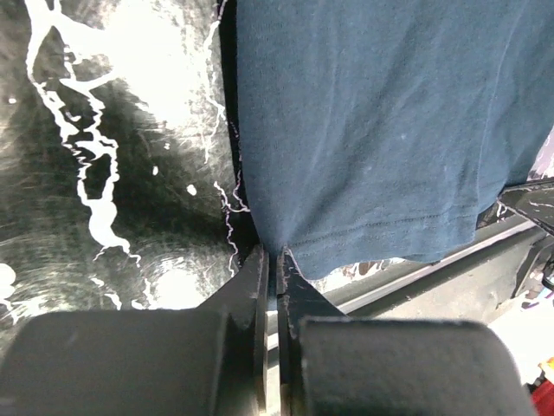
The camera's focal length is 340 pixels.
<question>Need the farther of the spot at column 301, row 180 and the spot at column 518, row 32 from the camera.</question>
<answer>spot at column 518, row 32</answer>
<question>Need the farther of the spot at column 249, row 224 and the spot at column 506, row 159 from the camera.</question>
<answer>spot at column 506, row 159</answer>
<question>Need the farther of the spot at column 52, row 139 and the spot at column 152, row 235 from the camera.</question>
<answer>spot at column 152, row 235</answer>
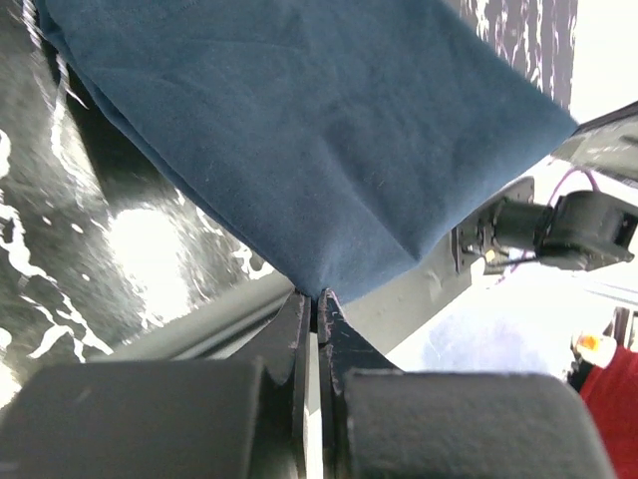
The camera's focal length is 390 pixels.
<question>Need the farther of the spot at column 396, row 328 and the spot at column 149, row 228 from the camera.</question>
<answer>spot at column 396, row 328</answer>
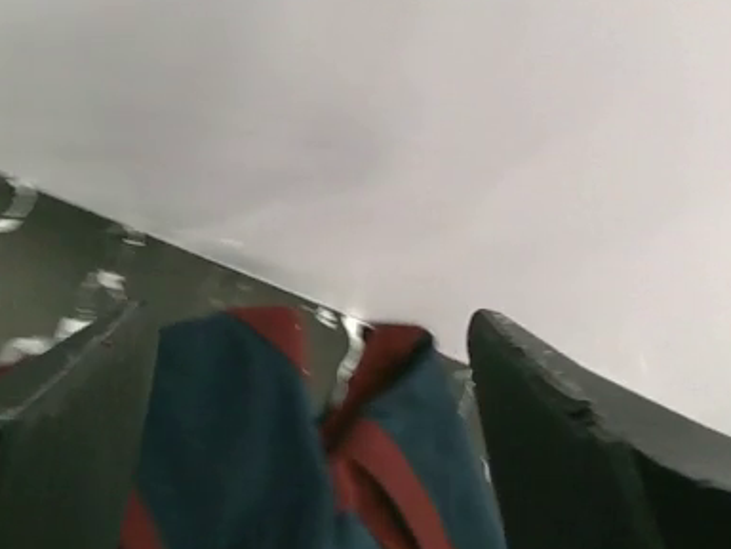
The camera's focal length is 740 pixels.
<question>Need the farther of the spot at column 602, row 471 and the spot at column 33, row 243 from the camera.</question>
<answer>spot at column 33, row 243</answer>
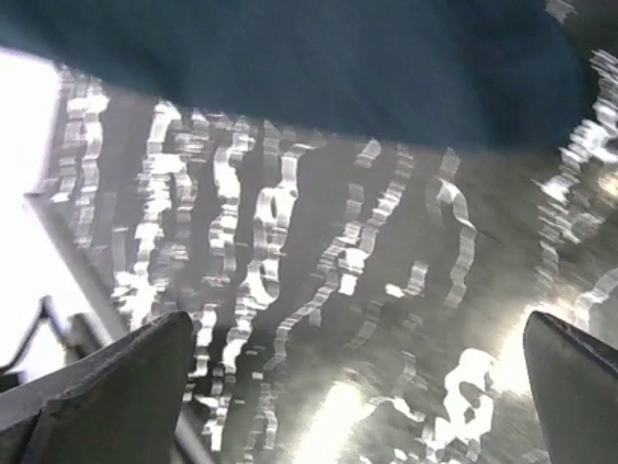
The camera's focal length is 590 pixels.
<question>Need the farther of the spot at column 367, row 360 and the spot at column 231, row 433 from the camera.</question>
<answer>spot at column 231, row 433</answer>
